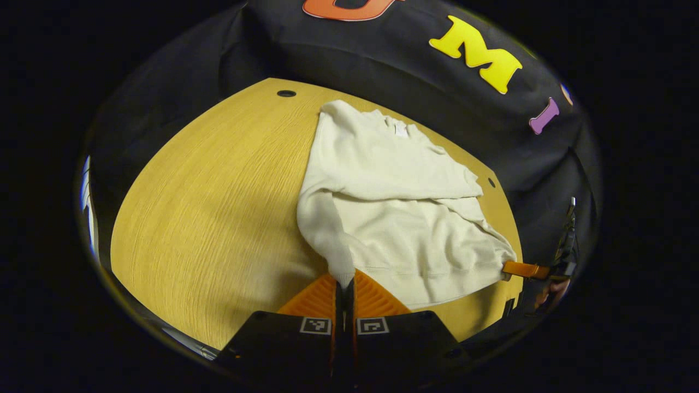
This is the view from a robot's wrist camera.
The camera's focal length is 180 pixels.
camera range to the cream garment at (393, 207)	27.2 cm
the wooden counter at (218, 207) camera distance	19.1 cm
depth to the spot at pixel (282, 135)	30.1 cm
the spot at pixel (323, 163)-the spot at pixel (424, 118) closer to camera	the spot at pixel (323, 163)
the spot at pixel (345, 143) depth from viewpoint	31.8 cm
